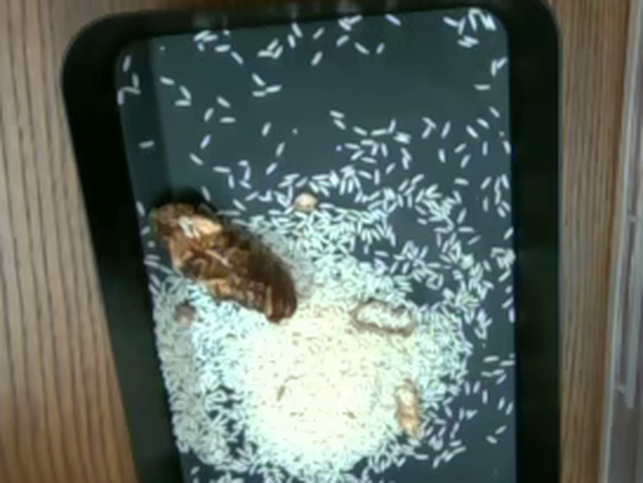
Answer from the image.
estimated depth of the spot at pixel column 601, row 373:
0.37 m
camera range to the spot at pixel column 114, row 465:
0.38 m
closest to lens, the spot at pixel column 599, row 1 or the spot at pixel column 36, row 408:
the spot at pixel column 599, row 1
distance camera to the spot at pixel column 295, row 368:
0.36 m
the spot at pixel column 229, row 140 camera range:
0.33 m
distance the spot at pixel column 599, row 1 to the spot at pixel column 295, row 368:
0.21 m
